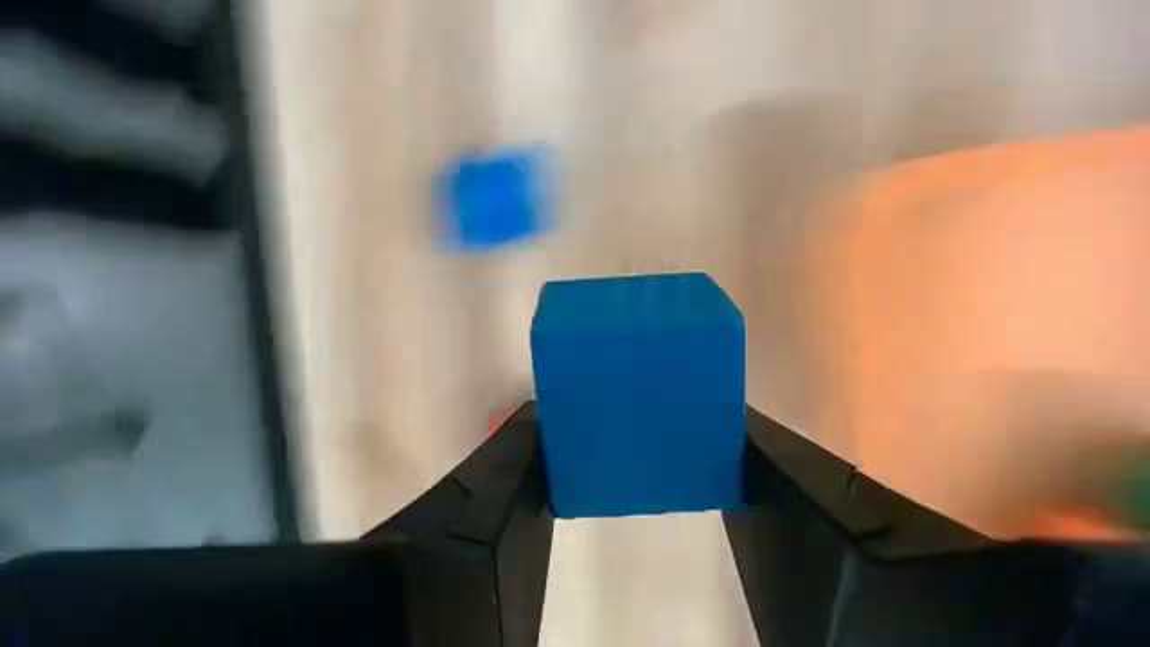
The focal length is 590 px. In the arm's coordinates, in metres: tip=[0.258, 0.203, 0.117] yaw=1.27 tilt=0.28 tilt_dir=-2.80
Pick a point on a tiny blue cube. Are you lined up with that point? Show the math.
Tiny blue cube: at (638, 390)
Where the gripper would land: (642, 425)
Offset right in the picture: about 0.001 m
Offset up in the picture: about 0.013 m
Picture right, in the arm's axes = (cos(yaw), sin(yaw)) = (cos(1.27), sin(1.27)) = (0.296, 0.955)
Picture up, in the arm's axes = (-sin(yaw), cos(yaw)) = (-0.955, 0.296)
Move = offset right * picture right + offset up * picture up = 0.001 * (0.296, 0.955) + 0.013 * (-0.955, 0.296) = (-0.012, 0.005) m
Goal = tip + move = (0.258, 0.203) + (-0.012, 0.005) = (0.246, 0.208) m
Length of the move = sqrt((-0.012)^2 + 0.005^2) = 0.013 m
Lined up (within 0.02 m)? 0.013 < 0.02, so yes
